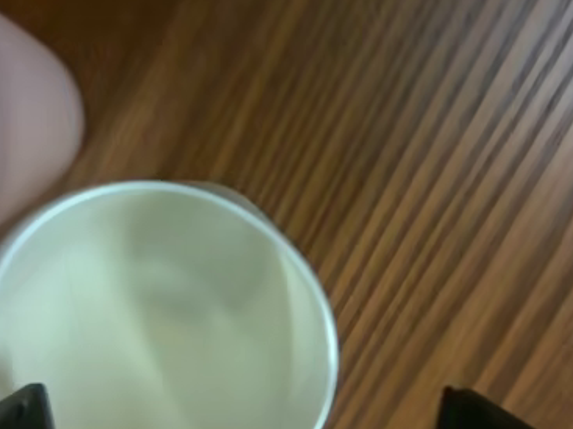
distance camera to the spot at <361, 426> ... 20 cm
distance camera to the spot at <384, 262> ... 19 cm
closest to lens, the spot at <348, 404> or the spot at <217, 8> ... the spot at <217, 8>
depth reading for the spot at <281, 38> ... 17 cm
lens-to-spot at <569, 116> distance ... 18 cm
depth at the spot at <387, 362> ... 20 cm
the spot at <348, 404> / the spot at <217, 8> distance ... 16 cm
